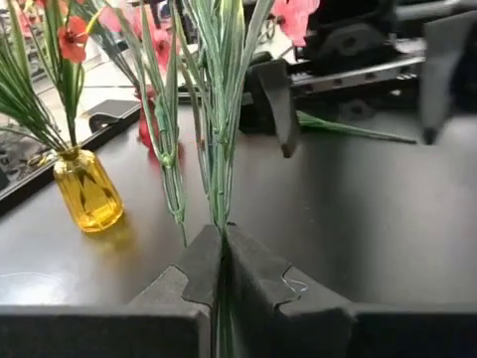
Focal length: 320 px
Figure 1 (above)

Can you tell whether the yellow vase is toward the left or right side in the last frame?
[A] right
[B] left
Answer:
B
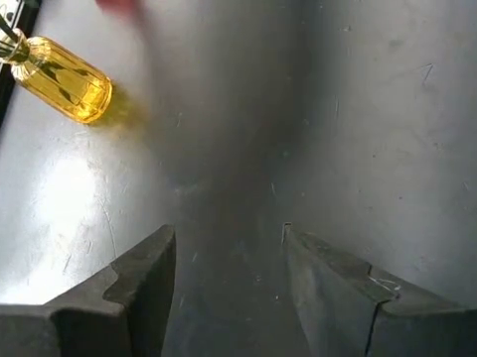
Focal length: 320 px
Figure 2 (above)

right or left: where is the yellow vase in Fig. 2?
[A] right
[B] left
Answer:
B
